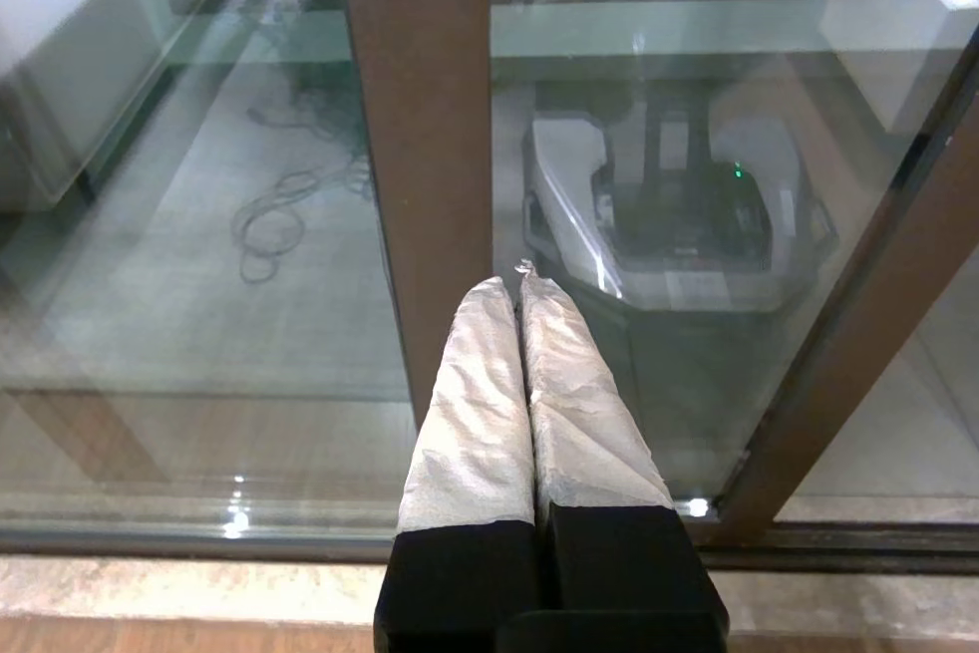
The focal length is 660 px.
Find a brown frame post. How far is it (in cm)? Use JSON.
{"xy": [417, 9], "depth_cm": 36.8}
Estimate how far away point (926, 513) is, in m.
1.088
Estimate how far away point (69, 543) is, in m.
1.081
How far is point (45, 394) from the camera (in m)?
0.828
